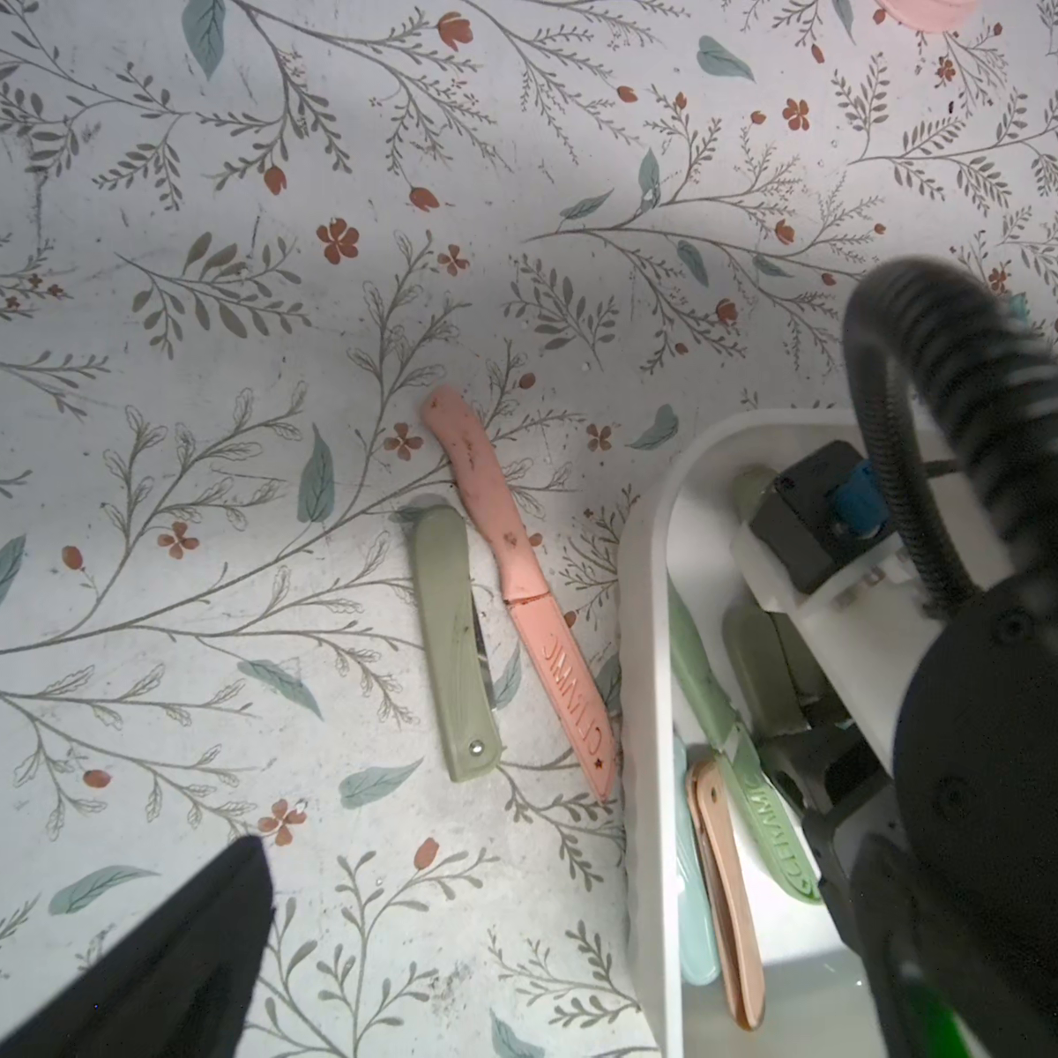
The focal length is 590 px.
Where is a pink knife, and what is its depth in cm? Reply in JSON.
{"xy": [449, 416], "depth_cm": 23.4}
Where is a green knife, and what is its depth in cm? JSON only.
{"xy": [772, 831], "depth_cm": 25.6}
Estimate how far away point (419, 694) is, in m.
0.234
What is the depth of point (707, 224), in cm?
28.4
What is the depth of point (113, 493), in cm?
21.2
